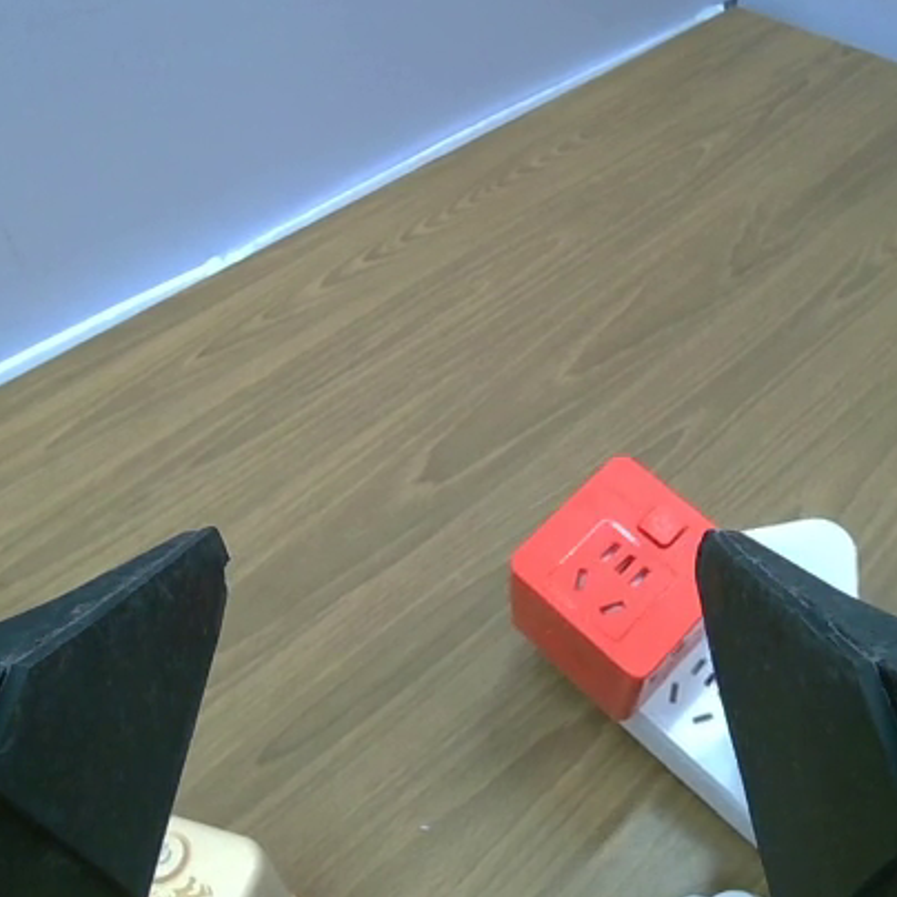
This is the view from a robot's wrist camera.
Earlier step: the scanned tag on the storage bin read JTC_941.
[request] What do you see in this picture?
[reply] A red cube-shaped socket adapter sits on a white power strip on a brown wood-grain surface, with a cream-colored object partly visible at the lower left and two dark gripper fingers in the foreground.
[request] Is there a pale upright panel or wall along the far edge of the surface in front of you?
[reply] Yes, a pale bluish panel runs along the far edge.
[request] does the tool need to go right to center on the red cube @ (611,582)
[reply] Yes.
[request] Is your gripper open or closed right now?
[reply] It is open.
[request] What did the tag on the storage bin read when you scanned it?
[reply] The storage bin's tag read JTC_941.
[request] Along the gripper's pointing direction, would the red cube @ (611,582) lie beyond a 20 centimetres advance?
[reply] No.
